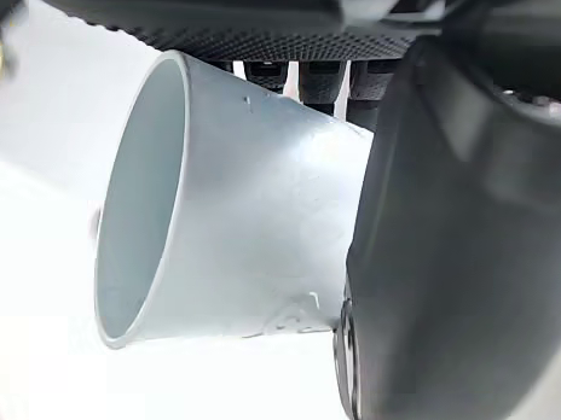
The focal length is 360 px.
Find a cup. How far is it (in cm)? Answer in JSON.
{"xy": [225, 238], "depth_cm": 7.6}
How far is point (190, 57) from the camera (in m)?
0.086
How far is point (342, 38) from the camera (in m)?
0.064
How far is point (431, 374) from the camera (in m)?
0.063
